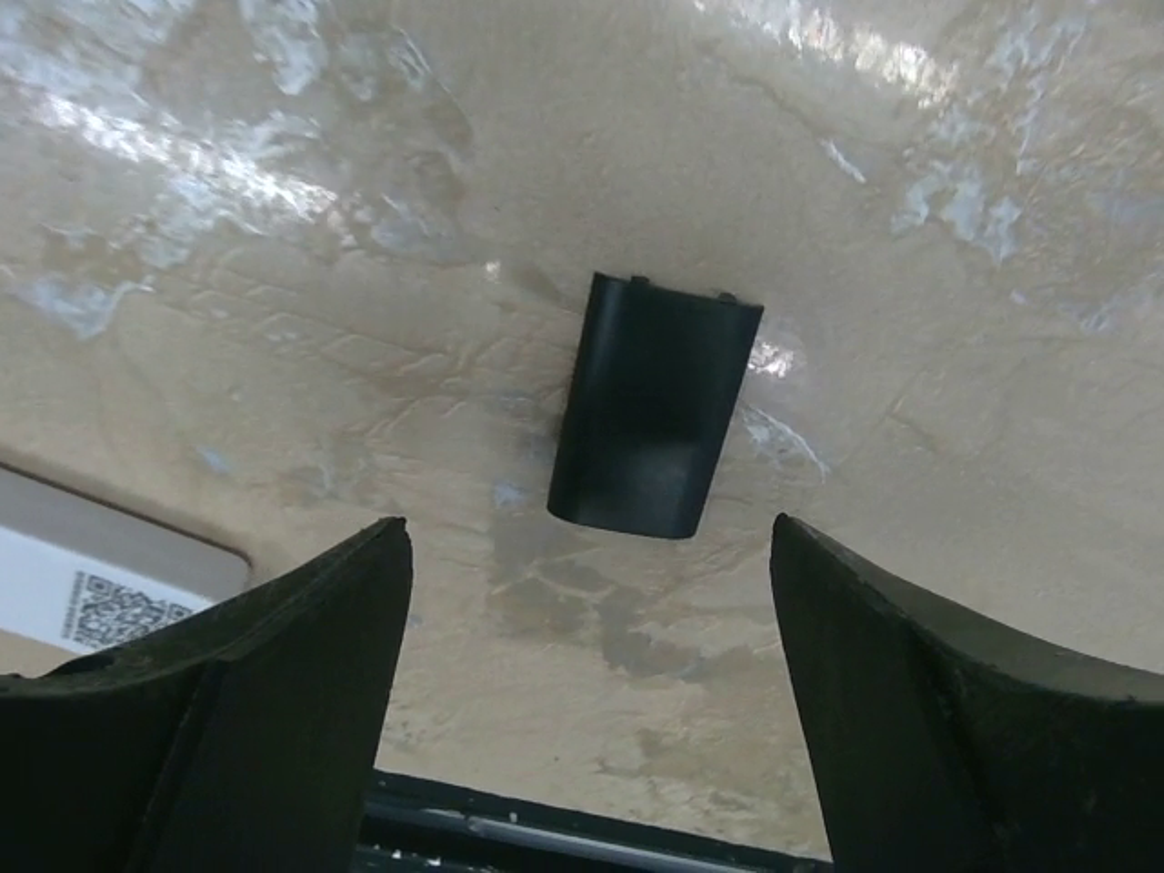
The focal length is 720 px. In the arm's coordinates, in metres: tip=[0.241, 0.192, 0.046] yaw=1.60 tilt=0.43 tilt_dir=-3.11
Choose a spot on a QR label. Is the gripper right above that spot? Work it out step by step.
QR label: pixel (111, 613)
Where the gripper would land: (590, 471)
Offset right in the image ≈ -0.122 m
Offset up in the image ≈ -0.034 m
Image right, in the arm's axes = (cos(yaw), sin(yaw)) = (cos(1.60), sin(1.60)) = (-0.029, 1.000)
Image up, in the arm's axes = (-sin(yaw), cos(yaw)) = (-1.000, -0.029)
Move = offset right * image right + offset up * image up = -0.122 * (-0.029, 1.000) + (-0.034) * (-1.000, -0.029) = (0.038, -0.121) m
Target = tip + move = (0.241, 0.192) + (0.038, -0.121) = (0.279, 0.071) m
Distance to move = sqrt(0.038^2 + (-0.121)^2) = 0.127 m
Lined up (within 0.02 m)? 0.127 >= 0.02, so no
